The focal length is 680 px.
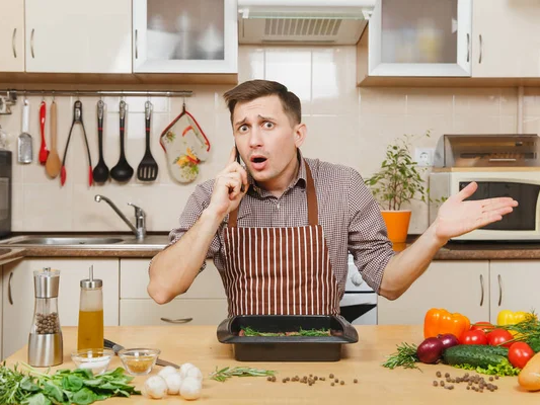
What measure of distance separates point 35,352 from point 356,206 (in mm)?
1102

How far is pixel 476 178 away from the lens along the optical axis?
10.2 ft

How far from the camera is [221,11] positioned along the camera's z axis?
10.6 ft

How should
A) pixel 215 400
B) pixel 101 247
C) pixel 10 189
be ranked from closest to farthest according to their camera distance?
pixel 215 400 < pixel 101 247 < pixel 10 189

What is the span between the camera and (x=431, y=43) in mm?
3254

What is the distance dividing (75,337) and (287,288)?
2.05 ft

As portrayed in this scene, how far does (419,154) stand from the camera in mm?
3610

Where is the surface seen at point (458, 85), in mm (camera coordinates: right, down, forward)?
(993, -616, 3577)

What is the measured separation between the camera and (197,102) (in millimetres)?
3592

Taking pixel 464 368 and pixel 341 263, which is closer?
pixel 464 368

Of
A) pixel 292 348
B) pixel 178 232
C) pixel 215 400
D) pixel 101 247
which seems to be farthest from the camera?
pixel 101 247

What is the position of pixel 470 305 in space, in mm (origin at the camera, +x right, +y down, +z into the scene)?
(877, 449, 2967)

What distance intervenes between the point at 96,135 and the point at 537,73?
7.32ft

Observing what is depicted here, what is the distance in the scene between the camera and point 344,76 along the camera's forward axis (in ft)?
11.8

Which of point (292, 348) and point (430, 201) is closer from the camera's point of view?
point (292, 348)

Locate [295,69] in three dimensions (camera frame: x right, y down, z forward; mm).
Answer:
(134, -706, 3596)

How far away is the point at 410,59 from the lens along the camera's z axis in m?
3.25

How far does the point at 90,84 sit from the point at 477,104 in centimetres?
205

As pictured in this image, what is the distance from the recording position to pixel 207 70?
3.22 meters

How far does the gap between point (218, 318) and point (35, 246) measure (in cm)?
86

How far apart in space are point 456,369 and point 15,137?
9.23ft

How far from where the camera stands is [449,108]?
142 inches

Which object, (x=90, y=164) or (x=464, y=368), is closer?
(x=464, y=368)
